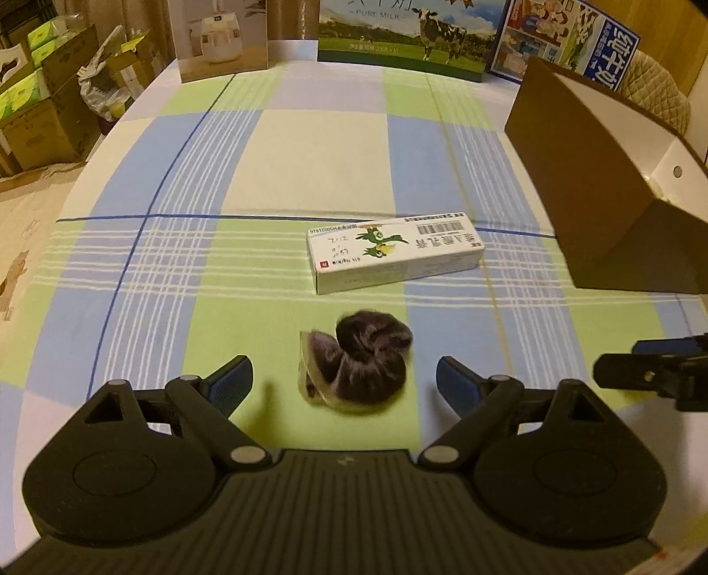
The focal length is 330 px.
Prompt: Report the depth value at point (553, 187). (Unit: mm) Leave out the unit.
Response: 276

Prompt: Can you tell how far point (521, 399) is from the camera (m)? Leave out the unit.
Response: 0.084

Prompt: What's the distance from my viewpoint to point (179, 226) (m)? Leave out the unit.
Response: 0.248

